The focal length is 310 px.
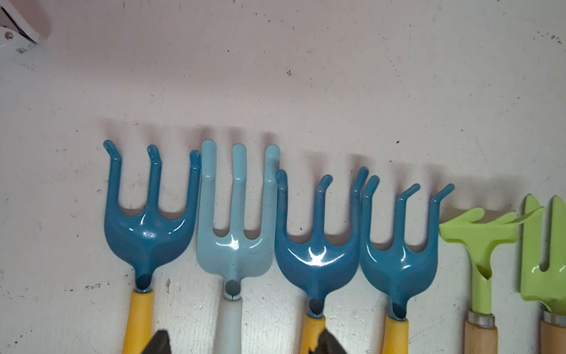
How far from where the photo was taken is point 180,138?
0.803ft

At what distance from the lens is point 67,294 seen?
0.750 feet

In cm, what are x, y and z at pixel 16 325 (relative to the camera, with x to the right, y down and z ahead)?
(-21.2, 11.1, 22.1)

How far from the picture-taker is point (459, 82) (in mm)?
297

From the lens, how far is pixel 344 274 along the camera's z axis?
265mm

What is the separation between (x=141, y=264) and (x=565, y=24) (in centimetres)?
41.8

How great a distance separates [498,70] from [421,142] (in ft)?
0.304

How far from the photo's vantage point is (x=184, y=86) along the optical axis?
0.244 metres

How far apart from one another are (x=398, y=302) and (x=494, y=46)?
0.744 feet

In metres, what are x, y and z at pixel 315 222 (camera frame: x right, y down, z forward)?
(0.025, 0.036, 0.267)

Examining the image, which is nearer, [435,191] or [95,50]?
[95,50]

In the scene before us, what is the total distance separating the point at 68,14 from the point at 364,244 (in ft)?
0.974

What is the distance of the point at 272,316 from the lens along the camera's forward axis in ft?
0.877

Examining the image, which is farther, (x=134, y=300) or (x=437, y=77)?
(x=437, y=77)

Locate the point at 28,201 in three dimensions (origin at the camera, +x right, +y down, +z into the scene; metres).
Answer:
(-0.201, 0.018, 0.219)

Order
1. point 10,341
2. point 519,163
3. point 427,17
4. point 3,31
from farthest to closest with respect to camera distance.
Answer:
1. point 519,163
2. point 427,17
3. point 10,341
4. point 3,31

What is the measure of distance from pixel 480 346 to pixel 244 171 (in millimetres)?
243

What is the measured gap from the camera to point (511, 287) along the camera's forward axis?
1.042 feet

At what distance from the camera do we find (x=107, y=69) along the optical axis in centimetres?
23.0

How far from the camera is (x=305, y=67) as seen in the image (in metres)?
0.266

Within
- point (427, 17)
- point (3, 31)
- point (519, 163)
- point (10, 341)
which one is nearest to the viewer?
point (3, 31)

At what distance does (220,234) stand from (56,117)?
0.515ft

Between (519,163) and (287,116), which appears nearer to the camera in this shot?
(287,116)
